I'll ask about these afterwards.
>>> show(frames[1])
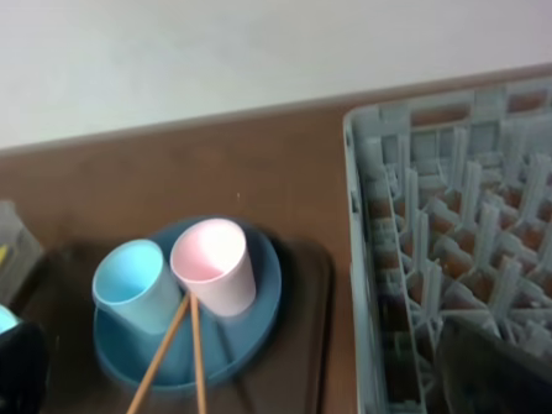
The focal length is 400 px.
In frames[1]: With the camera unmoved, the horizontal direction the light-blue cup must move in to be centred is right.
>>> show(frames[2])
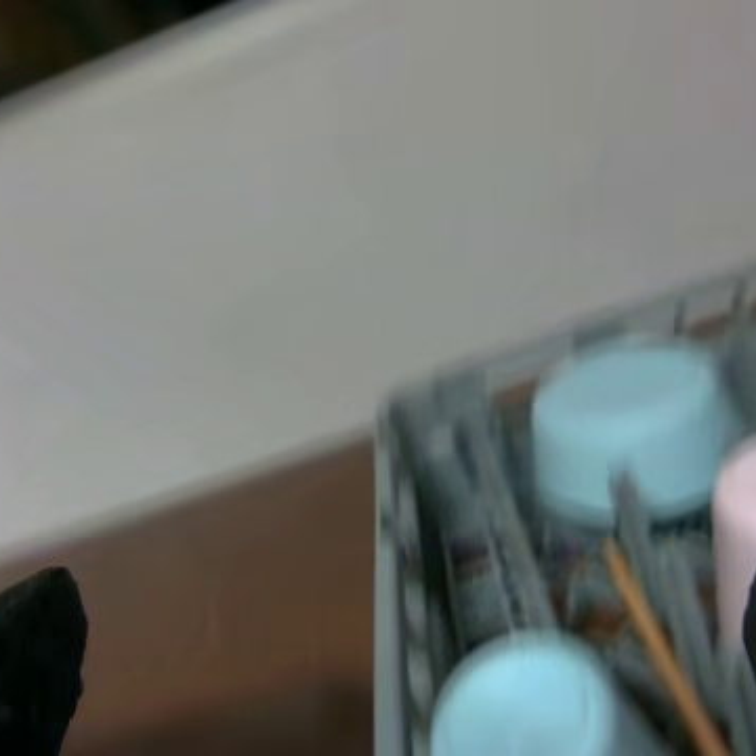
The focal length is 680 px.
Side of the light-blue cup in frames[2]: right.
